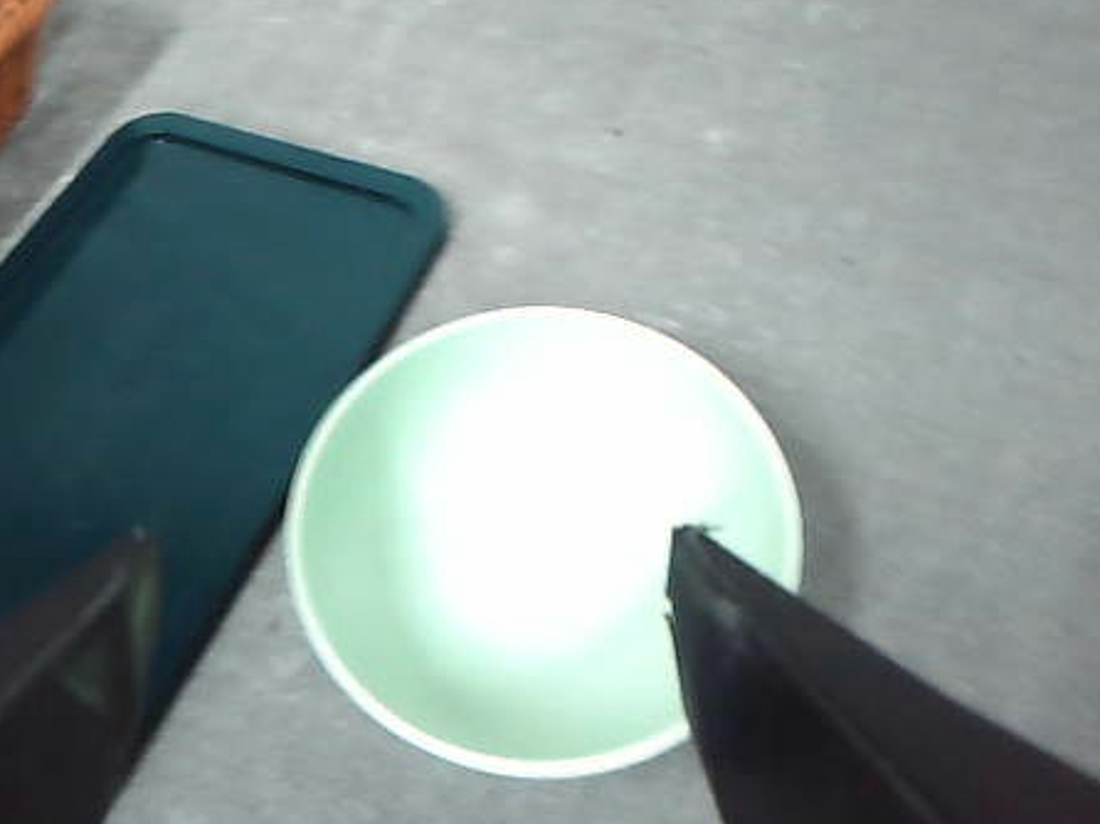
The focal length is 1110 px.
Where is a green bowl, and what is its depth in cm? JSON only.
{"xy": [494, 487], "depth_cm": 37.1}
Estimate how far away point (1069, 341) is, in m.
0.371
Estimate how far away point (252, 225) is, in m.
0.450
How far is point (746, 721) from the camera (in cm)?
10.1
